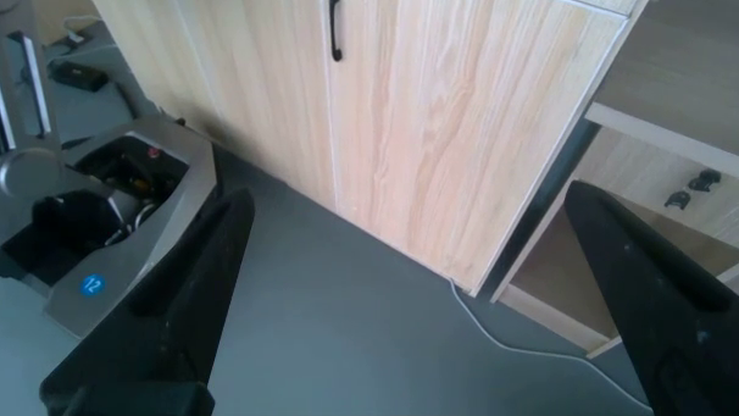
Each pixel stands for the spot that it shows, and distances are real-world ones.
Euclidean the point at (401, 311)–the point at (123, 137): 34.4 in
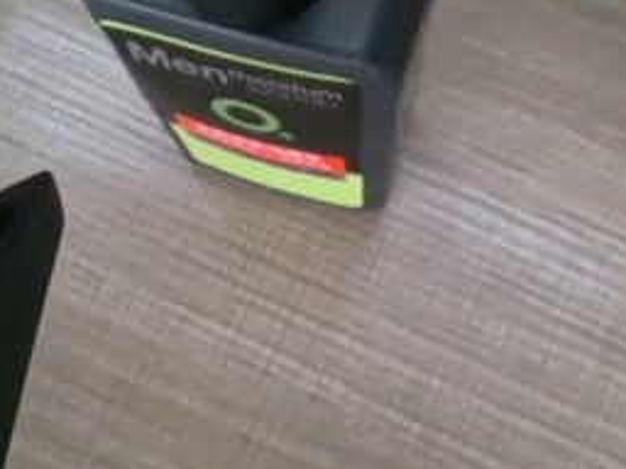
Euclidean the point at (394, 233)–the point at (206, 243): 2.2 in
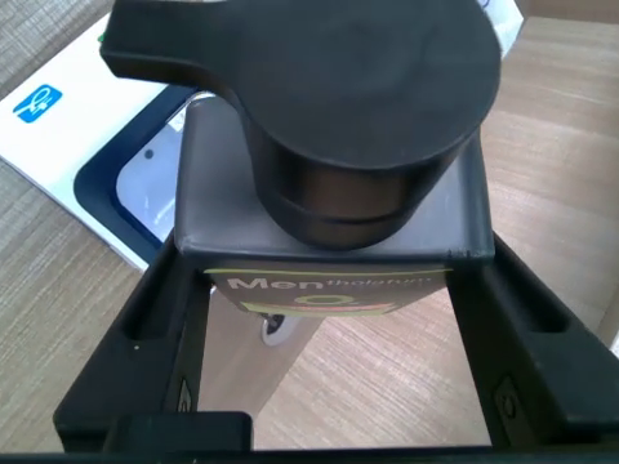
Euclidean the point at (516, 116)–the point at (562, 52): 4.9 in
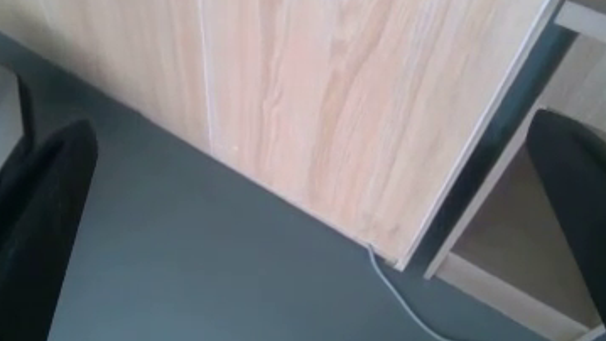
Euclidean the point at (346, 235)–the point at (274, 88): 16.6 in
